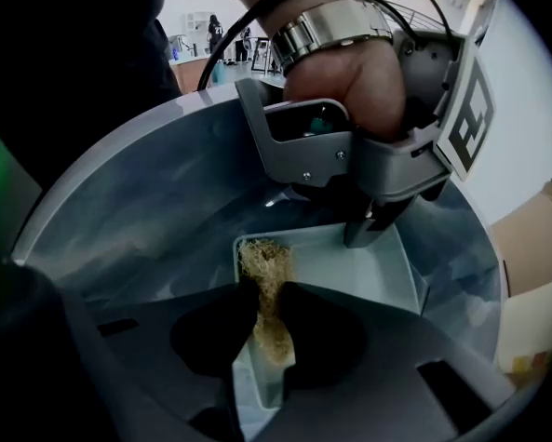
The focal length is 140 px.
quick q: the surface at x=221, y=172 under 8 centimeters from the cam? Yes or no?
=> No
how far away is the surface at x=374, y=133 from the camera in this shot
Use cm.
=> Roughly 6.0 centimeters from the viewpoint.
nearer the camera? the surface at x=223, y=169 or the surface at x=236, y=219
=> Pretty sure it's the surface at x=223, y=169.
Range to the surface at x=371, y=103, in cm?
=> It's 5.1 centimeters away.
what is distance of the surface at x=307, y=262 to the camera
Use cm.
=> Depth: 15.7 centimeters.
